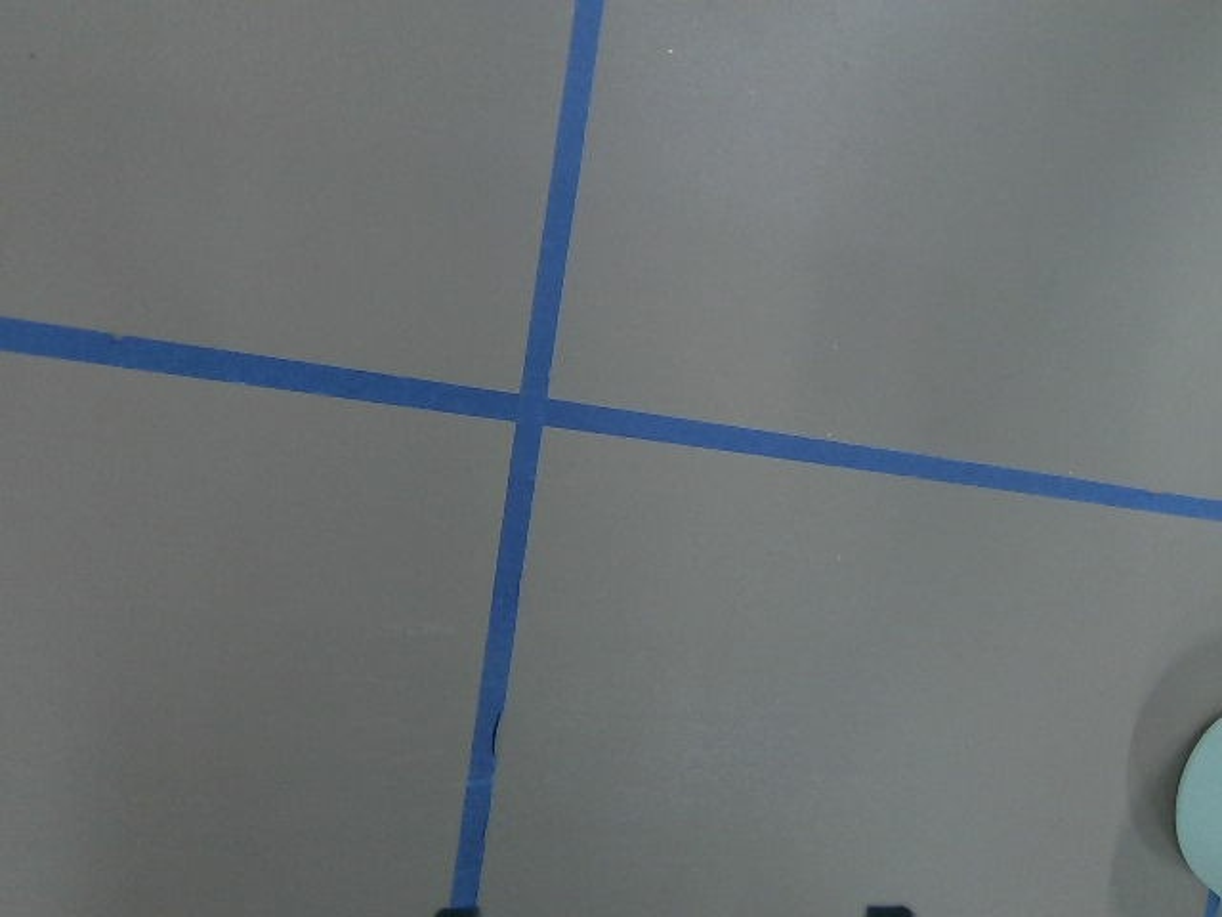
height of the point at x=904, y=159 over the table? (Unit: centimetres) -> Its height is 0.0 cm.
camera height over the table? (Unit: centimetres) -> The camera is at 31.0 cm.
